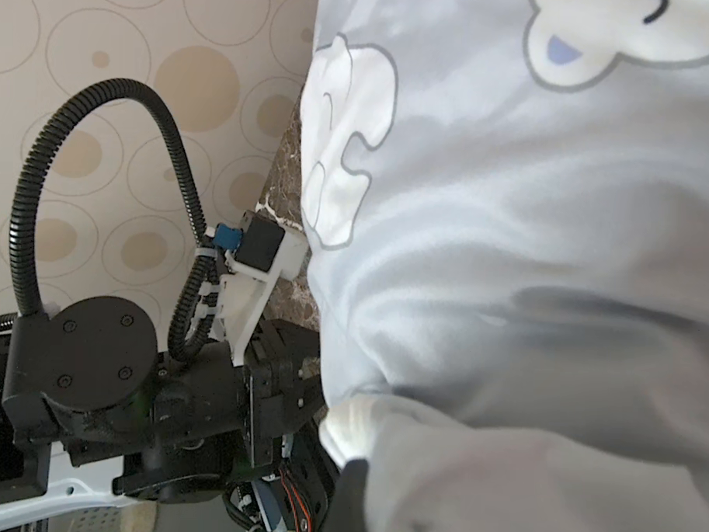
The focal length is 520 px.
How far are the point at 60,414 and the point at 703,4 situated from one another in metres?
0.310

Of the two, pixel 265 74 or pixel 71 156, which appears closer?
pixel 71 156

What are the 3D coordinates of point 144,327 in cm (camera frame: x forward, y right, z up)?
(29.9, -11.4, -2.9)

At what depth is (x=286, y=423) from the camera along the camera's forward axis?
38.2cm

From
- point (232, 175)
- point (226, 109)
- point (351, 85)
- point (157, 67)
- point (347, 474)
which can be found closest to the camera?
point (347, 474)

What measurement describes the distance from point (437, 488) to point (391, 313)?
0.052 metres

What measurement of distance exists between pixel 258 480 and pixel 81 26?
476 millimetres

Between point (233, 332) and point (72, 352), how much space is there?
104mm

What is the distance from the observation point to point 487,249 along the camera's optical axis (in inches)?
4.43

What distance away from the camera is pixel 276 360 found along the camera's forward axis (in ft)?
1.187

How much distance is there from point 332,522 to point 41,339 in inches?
9.96

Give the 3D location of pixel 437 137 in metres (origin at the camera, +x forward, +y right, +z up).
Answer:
(0.128, 0.021, 0.030)

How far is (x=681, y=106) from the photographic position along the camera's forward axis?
91 mm

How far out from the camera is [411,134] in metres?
0.137

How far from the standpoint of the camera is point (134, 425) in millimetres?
316

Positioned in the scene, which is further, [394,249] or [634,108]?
[394,249]

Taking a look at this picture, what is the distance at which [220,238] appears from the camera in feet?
1.177

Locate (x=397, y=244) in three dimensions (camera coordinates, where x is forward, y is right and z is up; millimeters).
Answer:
(134, 11, 6)

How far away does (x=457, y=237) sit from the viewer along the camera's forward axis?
0.118 metres

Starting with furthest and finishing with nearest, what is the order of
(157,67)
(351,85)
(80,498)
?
1. (157,67)
2. (80,498)
3. (351,85)

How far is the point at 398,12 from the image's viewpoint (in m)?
0.151

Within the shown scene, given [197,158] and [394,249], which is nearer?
[394,249]
